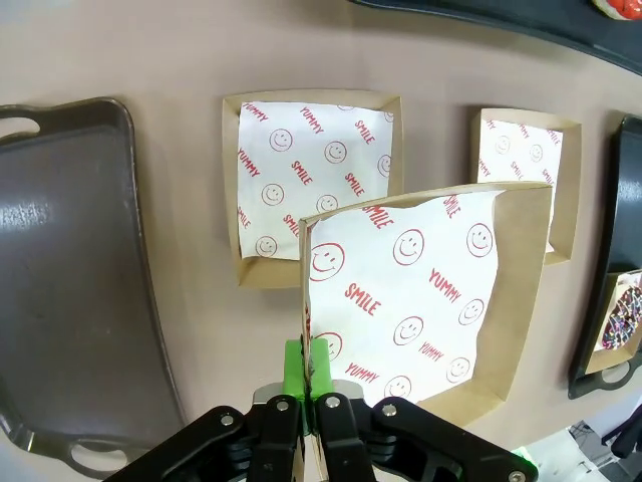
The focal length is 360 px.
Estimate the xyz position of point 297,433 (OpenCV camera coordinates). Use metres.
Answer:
(-0.005, 0.050, 0.090)

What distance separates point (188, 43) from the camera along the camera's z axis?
25.1 cm

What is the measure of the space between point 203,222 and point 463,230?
0.210 metres

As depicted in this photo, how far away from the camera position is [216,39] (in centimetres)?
25.4

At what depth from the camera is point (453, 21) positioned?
0.904ft

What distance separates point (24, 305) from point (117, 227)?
0.148 meters

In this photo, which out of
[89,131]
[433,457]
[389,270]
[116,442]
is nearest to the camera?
[433,457]

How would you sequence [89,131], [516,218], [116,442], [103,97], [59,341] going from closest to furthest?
[516,218], [103,97], [89,131], [59,341], [116,442]

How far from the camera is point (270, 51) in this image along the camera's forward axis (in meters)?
0.264

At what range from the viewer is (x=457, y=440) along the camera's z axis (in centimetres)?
8.0

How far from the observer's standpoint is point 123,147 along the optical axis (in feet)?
0.851

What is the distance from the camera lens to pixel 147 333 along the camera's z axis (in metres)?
0.306

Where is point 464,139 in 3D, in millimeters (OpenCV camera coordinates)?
(139, -101, 307)

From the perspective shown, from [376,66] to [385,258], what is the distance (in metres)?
0.207

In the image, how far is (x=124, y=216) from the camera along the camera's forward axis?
0.898 ft

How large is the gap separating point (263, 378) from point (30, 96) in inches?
13.91

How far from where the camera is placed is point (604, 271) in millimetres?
343

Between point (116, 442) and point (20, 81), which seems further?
point (116, 442)

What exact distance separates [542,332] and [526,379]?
0.070 m

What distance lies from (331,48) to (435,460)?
0.291m

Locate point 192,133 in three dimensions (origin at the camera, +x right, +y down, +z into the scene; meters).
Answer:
(-0.099, -0.093, 0.272)

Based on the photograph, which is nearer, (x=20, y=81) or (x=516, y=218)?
(x=516, y=218)

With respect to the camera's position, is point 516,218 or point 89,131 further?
point 89,131
